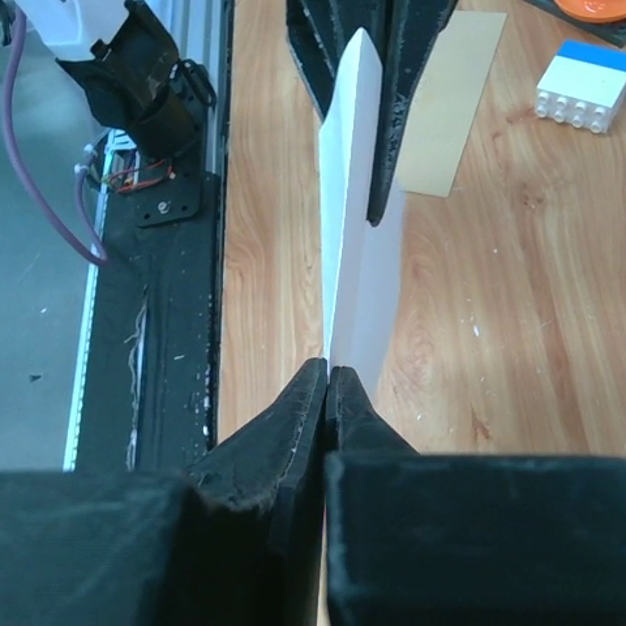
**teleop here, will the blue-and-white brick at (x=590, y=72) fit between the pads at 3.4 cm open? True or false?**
False

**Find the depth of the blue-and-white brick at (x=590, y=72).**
Around 460 mm

